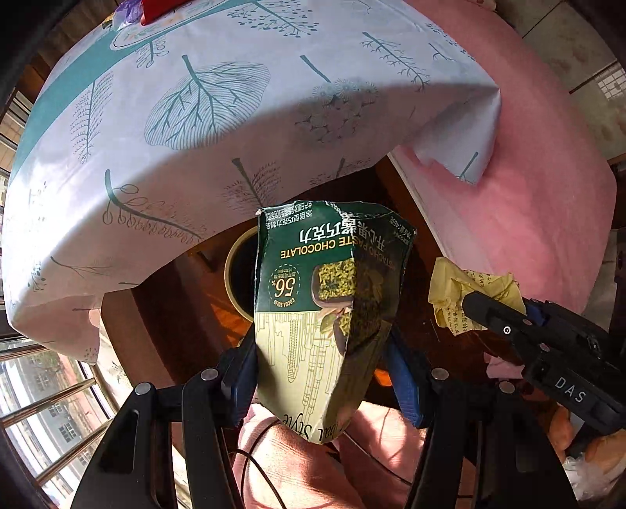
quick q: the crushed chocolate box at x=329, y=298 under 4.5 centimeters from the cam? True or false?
False
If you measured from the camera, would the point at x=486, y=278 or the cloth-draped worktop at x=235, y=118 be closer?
The cloth-draped worktop at x=235, y=118
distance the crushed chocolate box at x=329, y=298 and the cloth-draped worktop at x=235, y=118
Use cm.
11.3 centimeters
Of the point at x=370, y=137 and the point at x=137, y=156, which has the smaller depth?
The point at x=137, y=156
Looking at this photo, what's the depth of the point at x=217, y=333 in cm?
71.2 centimeters
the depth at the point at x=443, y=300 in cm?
14.0 centimeters
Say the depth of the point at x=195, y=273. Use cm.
71.9 centimeters
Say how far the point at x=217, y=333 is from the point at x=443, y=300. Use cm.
73.7 centimeters
